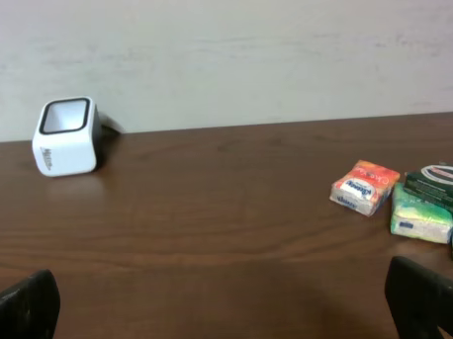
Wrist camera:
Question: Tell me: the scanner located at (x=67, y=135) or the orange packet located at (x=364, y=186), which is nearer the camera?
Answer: I'd say the orange packet.

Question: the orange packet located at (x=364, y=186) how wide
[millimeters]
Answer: I'd estimate 51mm.

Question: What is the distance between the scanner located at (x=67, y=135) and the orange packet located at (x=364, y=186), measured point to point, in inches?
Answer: I'd say 15.5in.

